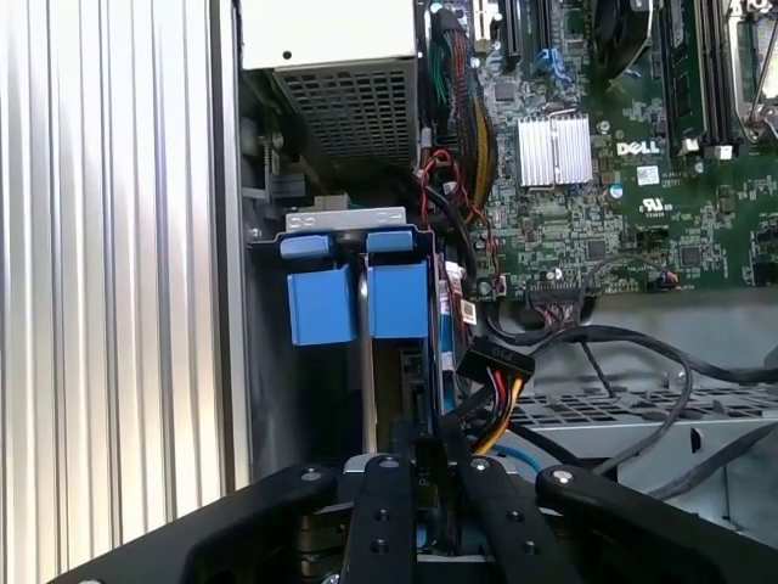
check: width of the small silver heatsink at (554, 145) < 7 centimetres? yes
